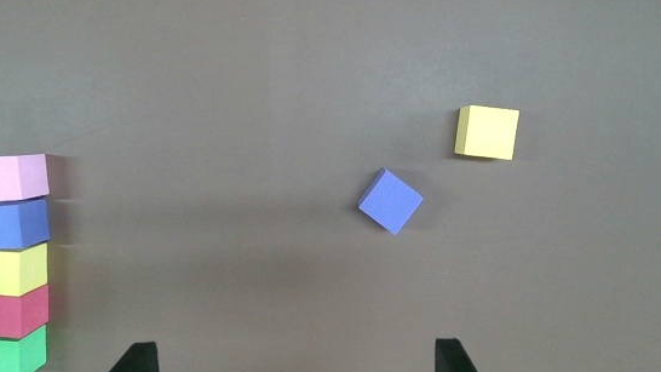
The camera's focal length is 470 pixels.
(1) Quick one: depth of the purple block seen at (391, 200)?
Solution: 59.5 cm.
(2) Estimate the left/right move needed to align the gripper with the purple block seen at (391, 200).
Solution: 9.5 cm right.
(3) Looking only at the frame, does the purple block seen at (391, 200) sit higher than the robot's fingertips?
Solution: Yes.
